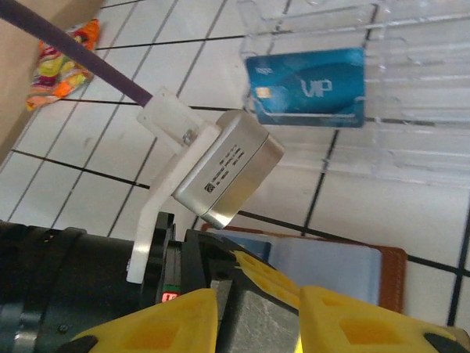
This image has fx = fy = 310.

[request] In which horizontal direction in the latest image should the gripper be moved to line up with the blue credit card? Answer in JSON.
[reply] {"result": "right"}
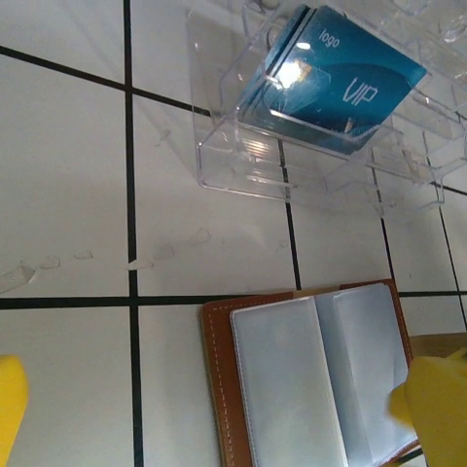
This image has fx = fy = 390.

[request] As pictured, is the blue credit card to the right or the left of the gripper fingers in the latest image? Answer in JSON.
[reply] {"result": "right"}
